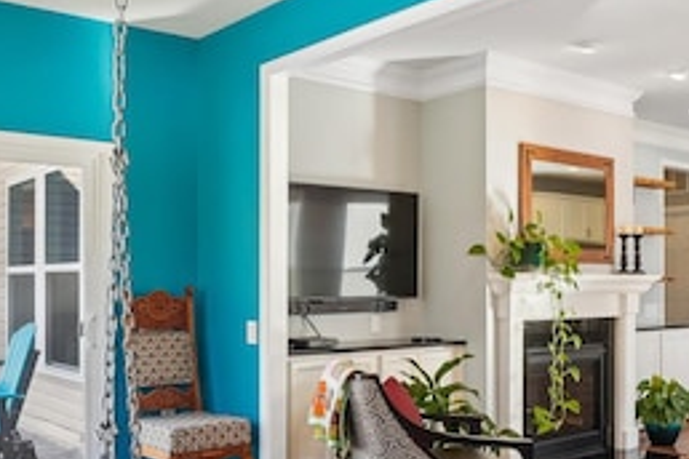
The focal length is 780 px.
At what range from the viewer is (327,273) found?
15.9ft

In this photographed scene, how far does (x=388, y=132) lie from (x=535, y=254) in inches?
49.0

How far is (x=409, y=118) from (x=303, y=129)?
0.97 meters

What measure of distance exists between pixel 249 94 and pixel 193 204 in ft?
2.62

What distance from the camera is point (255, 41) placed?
14.4 ft

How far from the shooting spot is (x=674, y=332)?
25.0ft

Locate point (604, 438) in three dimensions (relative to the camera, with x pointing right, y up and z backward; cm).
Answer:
(189, -157, -600)

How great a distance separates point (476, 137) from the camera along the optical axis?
5199mm

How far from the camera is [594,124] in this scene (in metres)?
6.02

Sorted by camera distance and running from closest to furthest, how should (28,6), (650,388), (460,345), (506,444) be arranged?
(506,444), (28,6), (460,345), (650,388)

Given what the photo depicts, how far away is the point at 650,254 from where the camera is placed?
24.6 ft

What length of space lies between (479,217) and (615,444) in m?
2.20

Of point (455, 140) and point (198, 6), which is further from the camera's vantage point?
point (455, 140)

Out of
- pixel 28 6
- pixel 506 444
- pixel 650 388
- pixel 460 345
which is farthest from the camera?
pixel 650 388

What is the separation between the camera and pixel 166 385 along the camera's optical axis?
4399 mm

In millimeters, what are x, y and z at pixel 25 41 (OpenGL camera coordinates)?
(-1742, 1018, -4114)

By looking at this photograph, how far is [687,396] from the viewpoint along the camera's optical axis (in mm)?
6330

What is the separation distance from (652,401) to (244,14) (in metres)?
4.25

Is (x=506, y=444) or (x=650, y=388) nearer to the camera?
(x=506, y=444)

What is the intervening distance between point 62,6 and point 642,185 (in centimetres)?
504

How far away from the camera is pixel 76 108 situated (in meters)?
4.27

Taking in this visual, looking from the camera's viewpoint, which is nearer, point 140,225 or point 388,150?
point 140,225

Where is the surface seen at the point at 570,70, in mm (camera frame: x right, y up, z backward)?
(1469, 1046, -5586)
